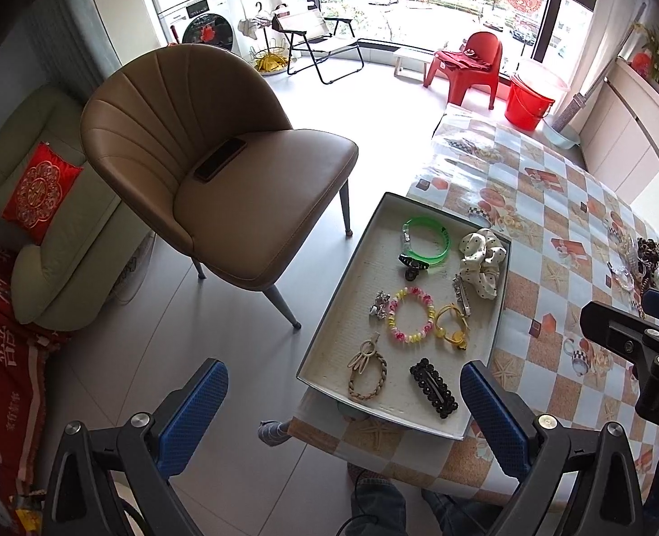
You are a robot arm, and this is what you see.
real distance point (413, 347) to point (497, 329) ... 0.113 metres.
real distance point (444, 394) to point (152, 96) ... 0.910 metres.
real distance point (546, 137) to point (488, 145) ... 1.564 metres.
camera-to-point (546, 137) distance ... 1.335 metres.
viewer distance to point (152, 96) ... 0.533 metres.
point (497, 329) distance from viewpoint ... 0.299 metres.
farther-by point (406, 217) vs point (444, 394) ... 0.118 metres.
